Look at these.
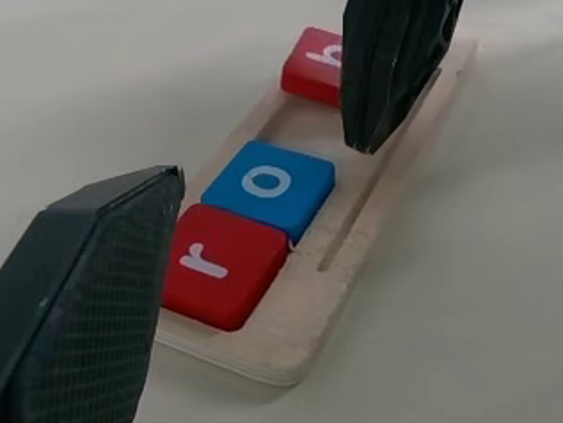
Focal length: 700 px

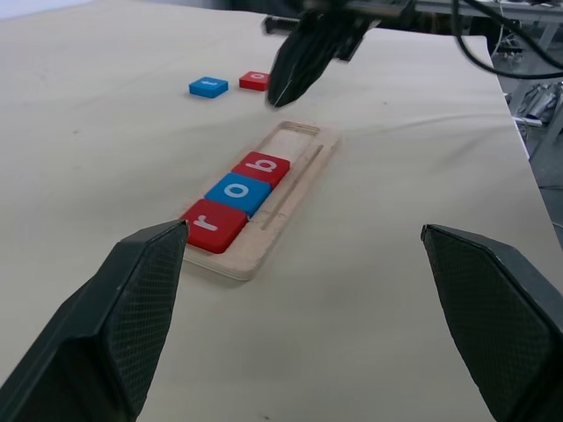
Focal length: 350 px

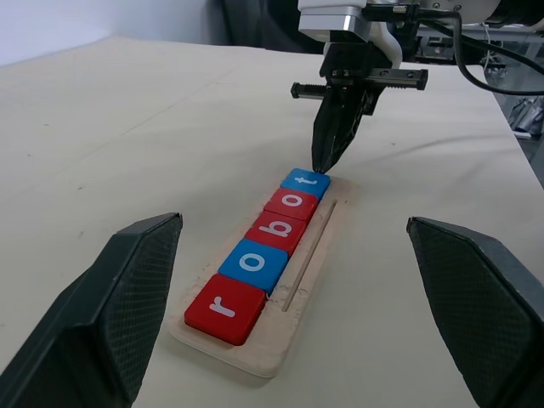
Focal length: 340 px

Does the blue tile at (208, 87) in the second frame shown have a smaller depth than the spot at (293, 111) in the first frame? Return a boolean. False
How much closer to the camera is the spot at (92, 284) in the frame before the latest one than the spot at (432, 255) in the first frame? 12.3 centimeters.
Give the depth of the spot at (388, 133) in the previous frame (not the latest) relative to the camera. 28.9 centimeters.
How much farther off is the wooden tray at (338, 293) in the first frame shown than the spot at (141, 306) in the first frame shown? 8.5 centimeters.
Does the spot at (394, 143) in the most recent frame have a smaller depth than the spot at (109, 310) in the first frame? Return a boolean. False
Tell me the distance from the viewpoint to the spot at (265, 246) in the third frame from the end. 18.0 centimeters.
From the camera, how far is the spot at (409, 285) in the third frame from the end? 18.1 centimeters.
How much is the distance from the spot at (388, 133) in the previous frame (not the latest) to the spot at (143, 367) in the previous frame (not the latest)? 26.8 centimeters.
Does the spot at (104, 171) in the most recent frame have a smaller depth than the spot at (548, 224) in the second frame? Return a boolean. False
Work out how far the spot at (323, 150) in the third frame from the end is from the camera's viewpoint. 20.7 centimeters.
